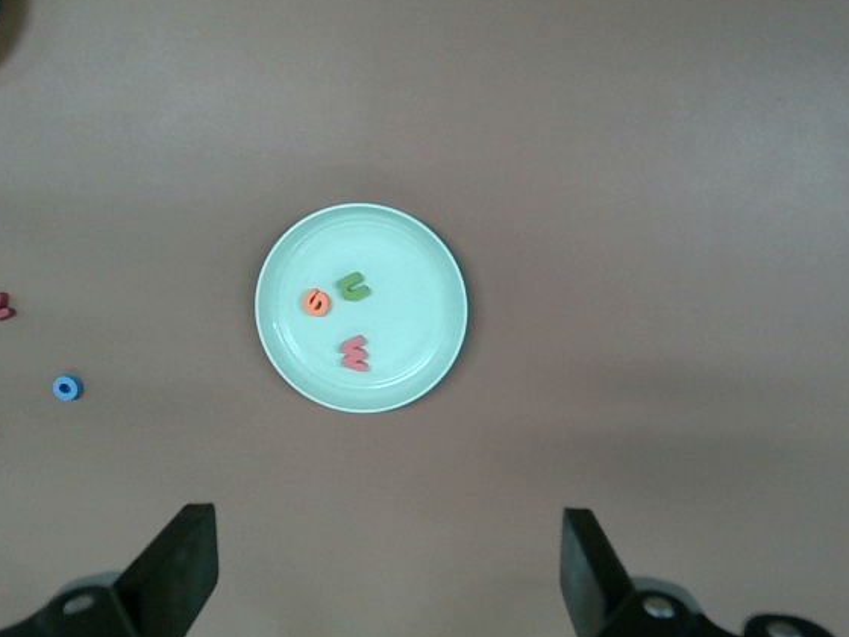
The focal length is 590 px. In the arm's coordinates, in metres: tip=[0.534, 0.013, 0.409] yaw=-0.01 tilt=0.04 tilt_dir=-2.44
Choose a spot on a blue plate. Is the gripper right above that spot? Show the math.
Blue plate: pixel (414, 311)
Going straight down, the gripper lands at: (430, 309)
Offset right in the picture ≈ -0.015 m
Offset up in the picture ≈ -0.003 m
Picture right, in the arm's axes = (cos(yaw), sin(yaw)) = (cos(-0.01), sin(-0.01)) = (1.000, -0.010)
Picture up, in the arm's axes = (-sin(yaw), cos(yaw)) = (0.010, 1.000)
Move = offset right * picture right + offset up * picture up = -0.015 * (1.000, -0.010) + (-0.003) * (0.010, 1.000) = (-0.015, -0.003) m
Target = tip + move = (0.534, 0.013) + (-0.015, -0.003) = (0.519, 0.010) m
Length of the move = sqrt((-0.015)^2 + (-0.003)^2) = 0.015 m
Lined up (within 0.02 m)? 0.015 < 0.02, so yes
